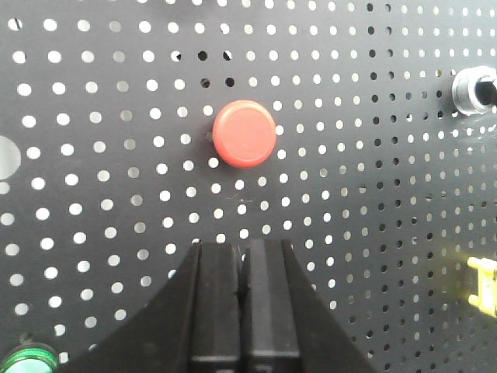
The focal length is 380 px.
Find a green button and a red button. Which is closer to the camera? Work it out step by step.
Green button: at (27, 360), depth ≈ 20.1 cm
Red button: at (245, 134), depth ≈ 22.5 cm
Compare the depths: 20.1 < 22.5
Answer: green button
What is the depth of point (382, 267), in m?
0.304
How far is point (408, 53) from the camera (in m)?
0.293
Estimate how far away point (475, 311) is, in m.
0.348
